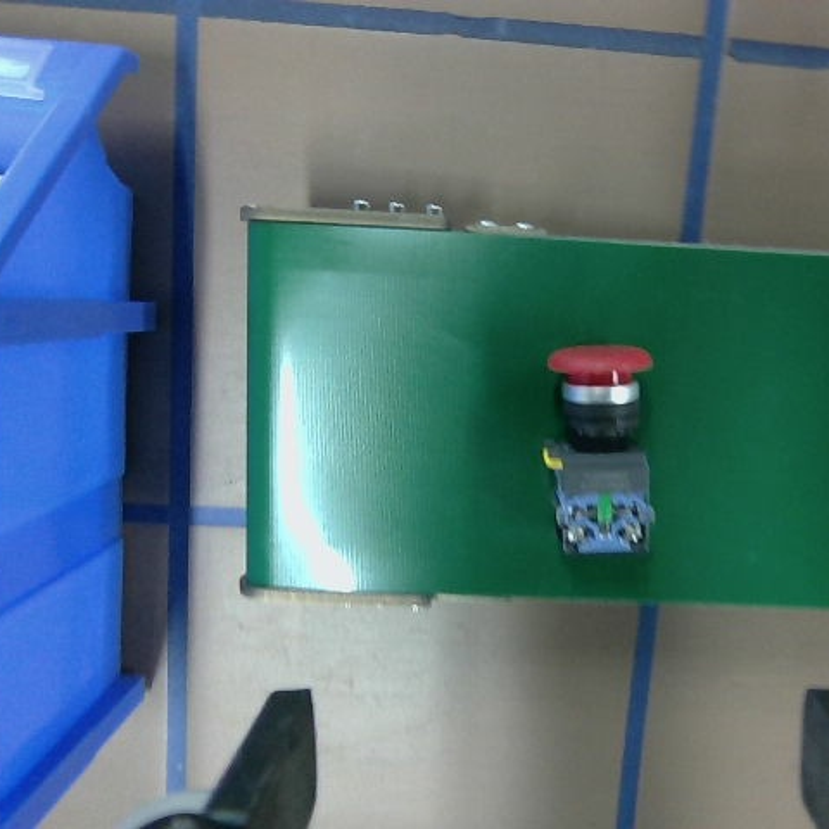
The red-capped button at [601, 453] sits 0.162 m from the gripper's fingertips.
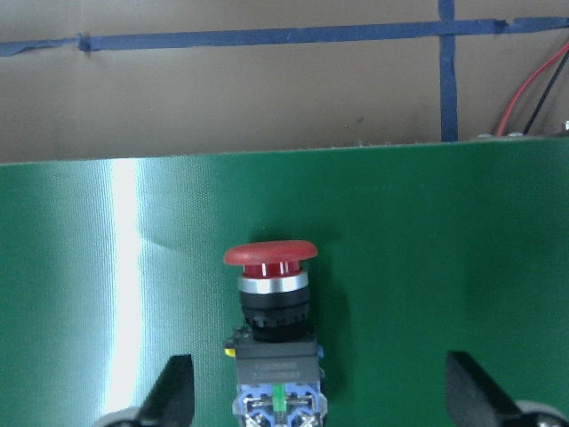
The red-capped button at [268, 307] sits 0.030 m from the gripper's fingertips.
